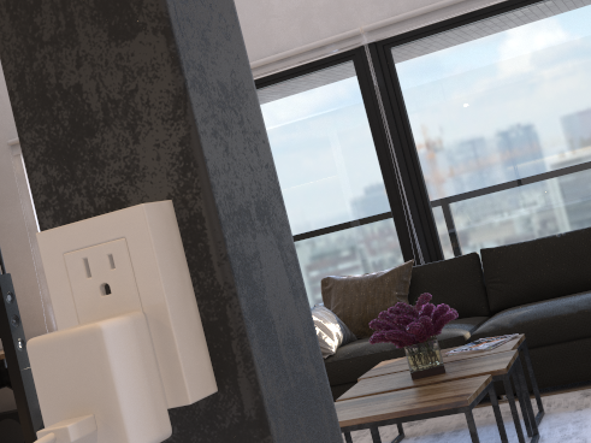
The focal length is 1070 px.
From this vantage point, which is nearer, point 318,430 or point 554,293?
point 318,430

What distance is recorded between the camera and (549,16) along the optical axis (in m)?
6.24

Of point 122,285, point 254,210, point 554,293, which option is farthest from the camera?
point 554,293

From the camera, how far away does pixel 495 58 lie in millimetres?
6358

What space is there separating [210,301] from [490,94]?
238 inches

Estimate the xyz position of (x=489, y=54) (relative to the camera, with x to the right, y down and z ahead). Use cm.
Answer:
(115, -99, 637)

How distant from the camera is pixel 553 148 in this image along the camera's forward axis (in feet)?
20.6

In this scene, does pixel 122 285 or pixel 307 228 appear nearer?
pixel 122 285

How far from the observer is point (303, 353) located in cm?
58

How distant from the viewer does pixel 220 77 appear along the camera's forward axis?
560 mm

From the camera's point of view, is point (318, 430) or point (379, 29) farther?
point (379, 29)

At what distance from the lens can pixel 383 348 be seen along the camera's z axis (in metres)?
5.38

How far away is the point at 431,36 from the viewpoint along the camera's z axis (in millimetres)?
6474

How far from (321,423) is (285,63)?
6214mm

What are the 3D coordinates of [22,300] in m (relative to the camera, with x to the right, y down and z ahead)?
(-1.93, 0.56, 7.47)

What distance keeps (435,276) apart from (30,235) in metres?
3.00

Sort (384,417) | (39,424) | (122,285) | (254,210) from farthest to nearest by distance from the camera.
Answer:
1. (39,424)
2. (384,417)
3. (254,210)
4. (122,285)

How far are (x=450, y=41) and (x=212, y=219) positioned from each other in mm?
6103

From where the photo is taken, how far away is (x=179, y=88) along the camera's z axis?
51 centimetres

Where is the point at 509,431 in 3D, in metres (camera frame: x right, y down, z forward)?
(0.88, 0.86, 4.47)

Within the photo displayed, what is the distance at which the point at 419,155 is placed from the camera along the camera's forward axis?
6549mm

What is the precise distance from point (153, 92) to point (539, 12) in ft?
19.8

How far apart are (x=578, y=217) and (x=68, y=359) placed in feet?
19.9
